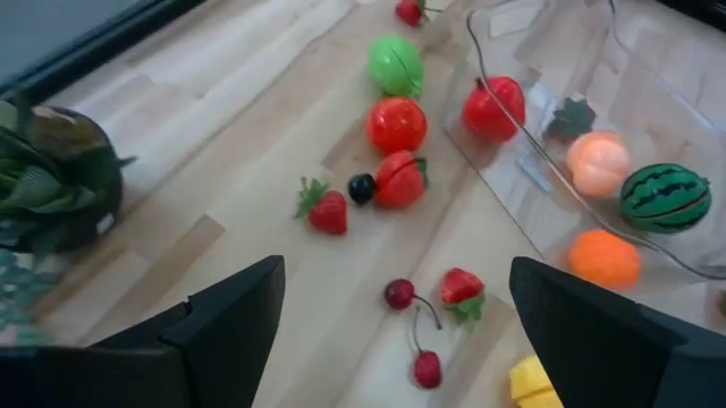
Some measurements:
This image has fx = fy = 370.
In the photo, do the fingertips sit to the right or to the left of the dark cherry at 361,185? right
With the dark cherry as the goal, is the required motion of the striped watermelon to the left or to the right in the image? left
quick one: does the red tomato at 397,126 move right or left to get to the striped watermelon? right
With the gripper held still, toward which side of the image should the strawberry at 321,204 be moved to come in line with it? right
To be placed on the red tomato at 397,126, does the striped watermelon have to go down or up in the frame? up
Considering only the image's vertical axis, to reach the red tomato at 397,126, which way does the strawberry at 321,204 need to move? up
